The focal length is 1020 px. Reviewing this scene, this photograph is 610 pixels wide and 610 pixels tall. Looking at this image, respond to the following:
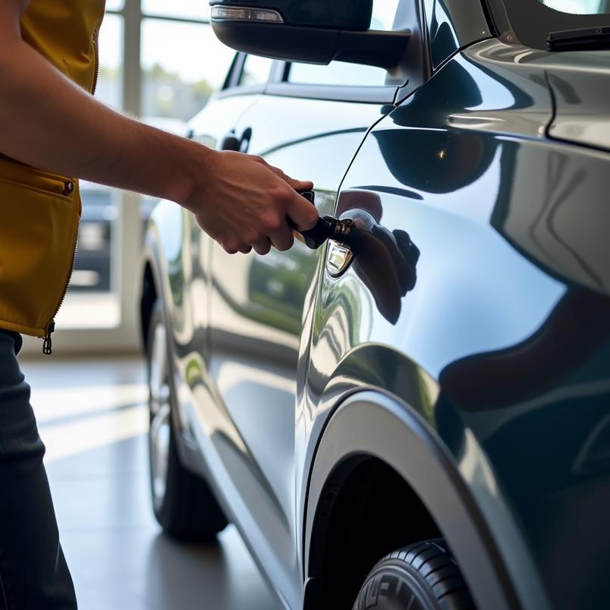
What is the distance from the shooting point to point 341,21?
1.21 meters

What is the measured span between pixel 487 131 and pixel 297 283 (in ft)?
1.49

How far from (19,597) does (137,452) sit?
232 cm

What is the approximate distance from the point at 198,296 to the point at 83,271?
137 inches

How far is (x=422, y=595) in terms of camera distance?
909 millimetres

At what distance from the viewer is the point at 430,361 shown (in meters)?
0.87

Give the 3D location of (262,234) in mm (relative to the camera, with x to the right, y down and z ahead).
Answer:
(-45, -75, 1080)

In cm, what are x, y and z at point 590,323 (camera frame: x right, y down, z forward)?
(20, 1, 71)

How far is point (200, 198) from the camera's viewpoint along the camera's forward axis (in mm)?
1070

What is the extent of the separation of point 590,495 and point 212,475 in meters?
1.25

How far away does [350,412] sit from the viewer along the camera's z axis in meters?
1.05

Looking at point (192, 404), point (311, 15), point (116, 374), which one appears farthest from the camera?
point (116, 374)

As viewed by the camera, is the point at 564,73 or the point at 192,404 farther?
the point at 192,404

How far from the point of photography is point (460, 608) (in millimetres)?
863

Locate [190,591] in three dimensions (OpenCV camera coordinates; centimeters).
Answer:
(-25, 63, 225)

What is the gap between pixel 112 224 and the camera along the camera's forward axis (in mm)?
5164

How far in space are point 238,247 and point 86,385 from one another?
328 cm

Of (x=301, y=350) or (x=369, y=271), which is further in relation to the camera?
(x=301, y=350)

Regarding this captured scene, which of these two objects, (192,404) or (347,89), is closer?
(347,89)

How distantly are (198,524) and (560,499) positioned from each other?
185cm

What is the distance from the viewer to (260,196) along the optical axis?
1.07 meters

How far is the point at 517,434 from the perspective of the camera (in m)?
0.75

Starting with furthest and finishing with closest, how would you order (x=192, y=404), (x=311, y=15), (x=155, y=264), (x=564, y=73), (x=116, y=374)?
1. (x=116, y=374)
2. (x=155, y=264)
3. (x=192, y=404)
4. (x=311, y=15)
5. (x=564, y=73)
